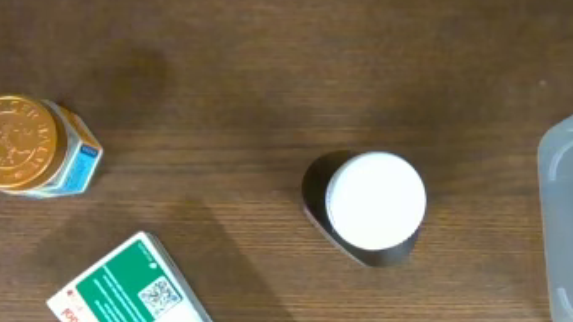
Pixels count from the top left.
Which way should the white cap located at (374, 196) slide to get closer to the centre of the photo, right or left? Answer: Left.
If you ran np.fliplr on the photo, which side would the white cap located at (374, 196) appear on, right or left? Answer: Left.
